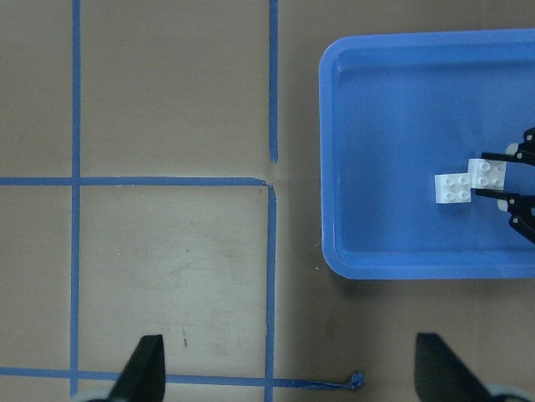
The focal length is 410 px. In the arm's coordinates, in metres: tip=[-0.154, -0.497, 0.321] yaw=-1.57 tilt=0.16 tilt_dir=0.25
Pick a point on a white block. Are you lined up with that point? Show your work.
White block: at (451, 186)
Spot straight below the gripper: (284, 249)
Error right in the picture ~ 0.187 m
Error up in the picture ~ 0.069 m
Picture right, in the arm's axes = (cos(yaw), sin(yaw)) = (cos(-1.57), sin(-1.57)) = (0.001, -1.000)
Picture up, in the arm's axes = (-sin(yaw), cos(yaw)) = (1.000, 0.001)
Move = error right * picture right + error up * picture up = 0.187 * (0.001, -1.000) + 0.069 * (1.000, 0.001) = (0.069, -0.187) m
Target = tip + move = (-0.154, -0.497) + (0.069, -0.187) = (-0.085, -0.684) m
Length of the move = sqrt(0.069**2 + (-0.187)**2) = 0.199 m
Lined up (within 0.02 m)? 0.199 >= 0.02, so no
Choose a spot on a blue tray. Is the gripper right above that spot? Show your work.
Blue tray: at (415, 104)
Spot straight below the gripper: (284, 249)
Error right in the picture ~ 0.156 m
Error up in the picture ~ 0.166 m
Picture right, in the arm's axes = (cos(yaw), sin(yaw)) = (cos(-1.57), sin(-1.57)) = (0.001, -1.000)
Picture up, in the arm's axes = (-sin(yaw), cos(yaw)) = (1.000, 0.001)
Move = error right * picture right + error up * picture up = 0.156 * (0.001, -1.000) + 0.166 * (1.000, 0.001) = (0.166, -0.156) m
Target = tip + move = (-0.154, -0.497) + (0.166, -0.156) = (0.012, -0.653) m
Length of the move = sqrt(0.166**2 + (-0.156)**2) = 0.228 m
Lined up (within 0.02 m)? 0.228 >= 0.02, so no
